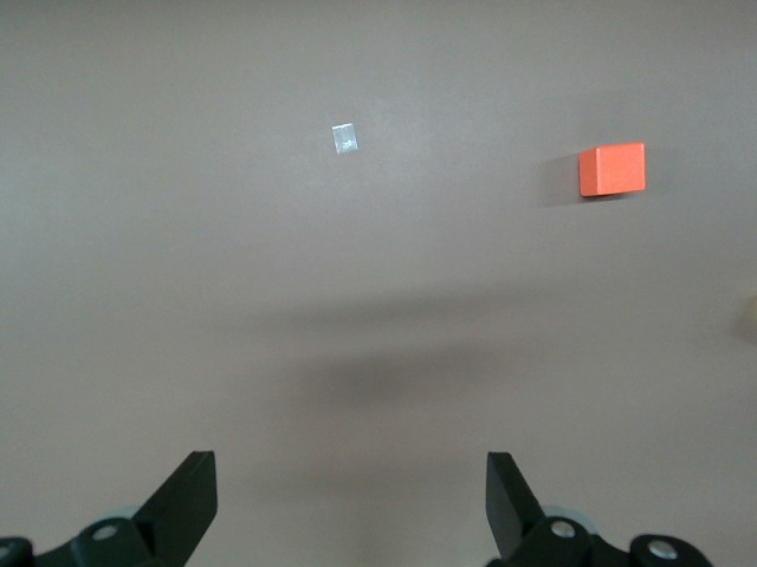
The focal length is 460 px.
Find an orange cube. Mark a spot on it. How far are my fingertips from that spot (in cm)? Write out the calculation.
Where the fingertips would meet: pixel (353, 461), depth ≈ 16.4 cm
Orange cube: pixel (610, 170), depth ≈ 48.1 cm
Forward = object depth − fingertip depth = 48.1 − 16.4 = 31.7 cm
Right of the fingertips ≈ 25.2 cm
Down from the fingertips ≈ -18.7 cm
Straight-line distance = √(forward² + right² + down²) = √(31.7² + 25.2² + (-18.7)²) = 44.6 cm
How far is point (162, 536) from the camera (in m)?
0.115
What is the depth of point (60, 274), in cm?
55.3
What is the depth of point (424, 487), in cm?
58.9
